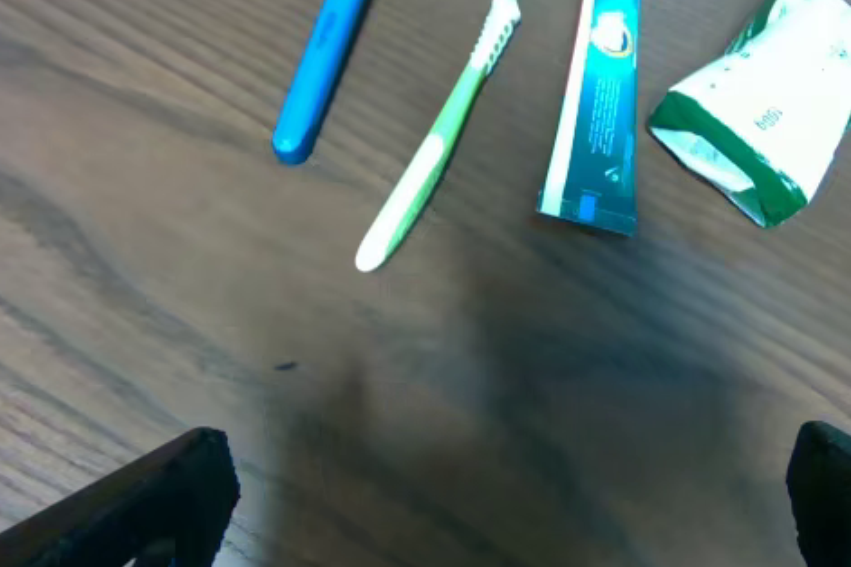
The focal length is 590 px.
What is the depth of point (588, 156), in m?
0.193
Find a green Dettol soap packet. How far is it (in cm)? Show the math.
Location: (752, 120)
Endpoints: (726, 52), (839, 142)
Size in the image = √((839 - 726)² + (142 - 52)²) = 144 px
Actual size ≈ 4.7 cm
Depth = focal length × actual size / size in the image = 590 × 4.7 / 144 = 19.3 cm
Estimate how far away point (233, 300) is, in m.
0.170
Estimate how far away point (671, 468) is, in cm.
16.9
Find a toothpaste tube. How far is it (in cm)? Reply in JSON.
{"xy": [588, 192], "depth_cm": 19.1}
